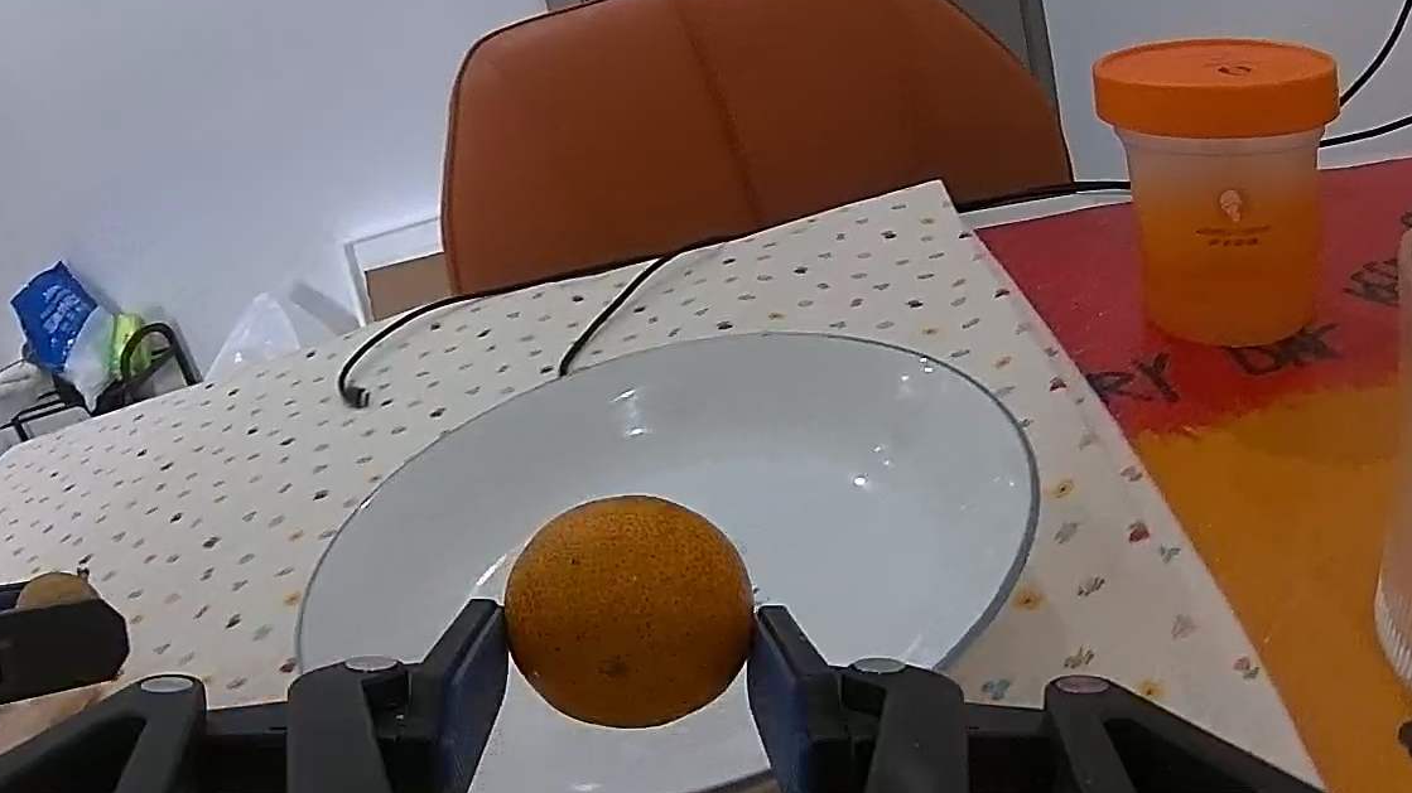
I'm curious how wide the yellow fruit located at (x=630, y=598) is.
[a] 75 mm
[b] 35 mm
b
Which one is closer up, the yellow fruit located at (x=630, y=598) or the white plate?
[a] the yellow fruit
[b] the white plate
a
